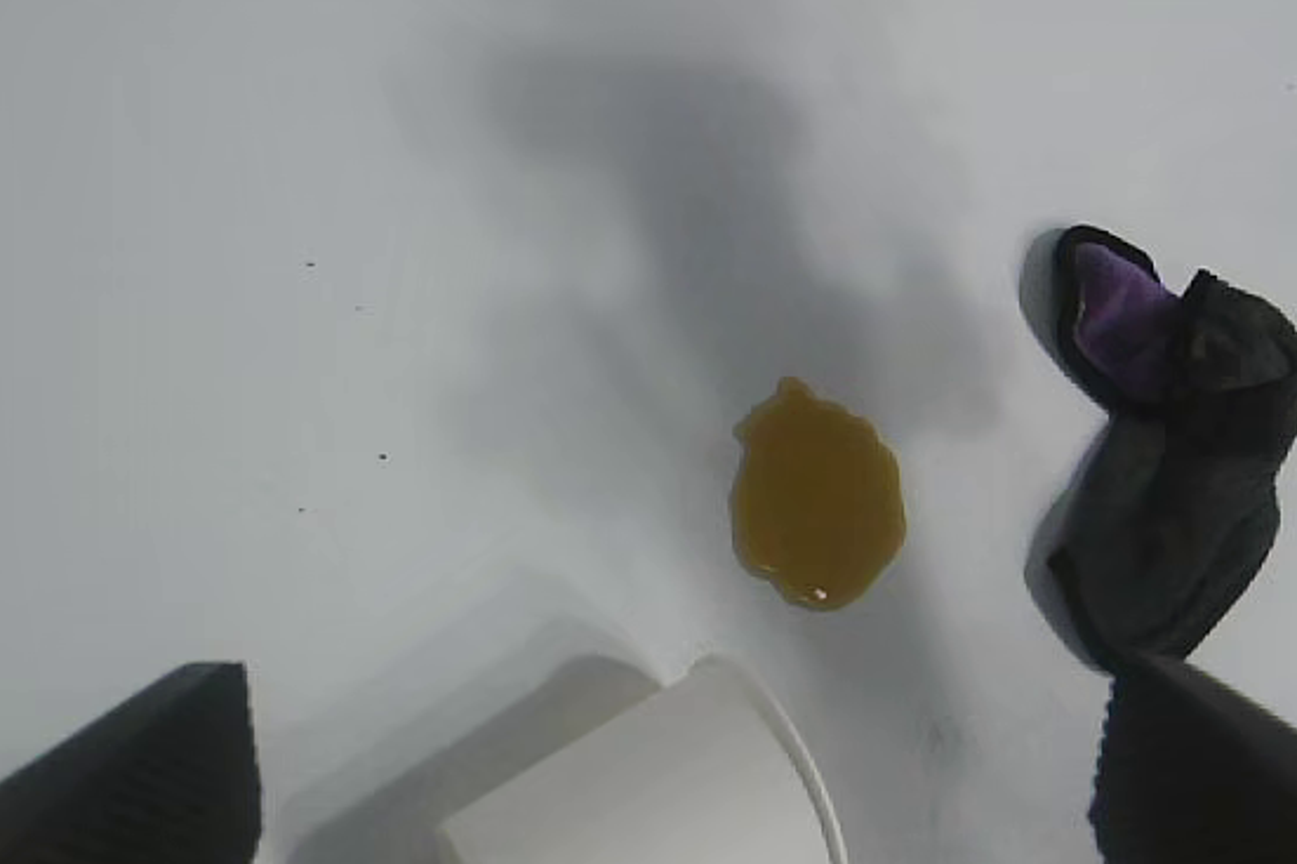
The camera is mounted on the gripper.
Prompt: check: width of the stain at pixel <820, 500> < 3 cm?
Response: No.

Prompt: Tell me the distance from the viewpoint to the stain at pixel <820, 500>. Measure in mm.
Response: 368 mm.

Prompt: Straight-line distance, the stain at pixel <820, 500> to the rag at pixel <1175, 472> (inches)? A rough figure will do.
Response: 5 in.

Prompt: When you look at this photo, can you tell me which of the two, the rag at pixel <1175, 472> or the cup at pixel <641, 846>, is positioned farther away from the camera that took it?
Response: The rag.

